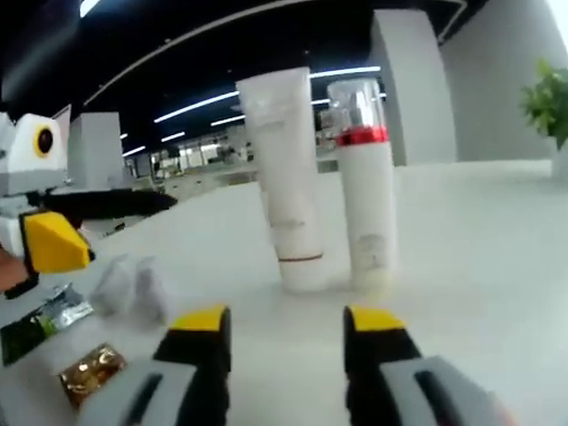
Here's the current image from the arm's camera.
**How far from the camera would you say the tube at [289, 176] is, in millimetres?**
about 177 millimetres

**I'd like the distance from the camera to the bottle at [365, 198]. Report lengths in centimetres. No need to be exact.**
about 16 centimetres

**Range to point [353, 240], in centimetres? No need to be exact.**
about 17 centimetres

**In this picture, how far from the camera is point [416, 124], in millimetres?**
about 2212 millimetres

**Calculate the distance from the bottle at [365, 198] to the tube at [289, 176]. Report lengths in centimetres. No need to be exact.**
about 6 centimetres

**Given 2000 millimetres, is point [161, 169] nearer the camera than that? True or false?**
false

